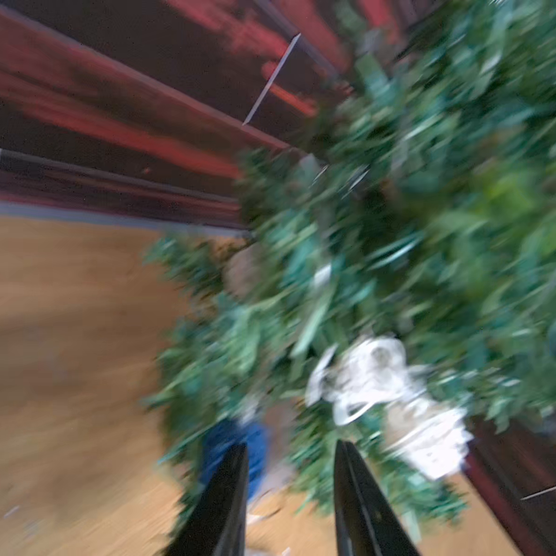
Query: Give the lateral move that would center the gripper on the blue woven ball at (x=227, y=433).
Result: 2.2 cm left
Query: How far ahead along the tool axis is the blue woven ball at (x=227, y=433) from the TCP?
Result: 1.9 cm
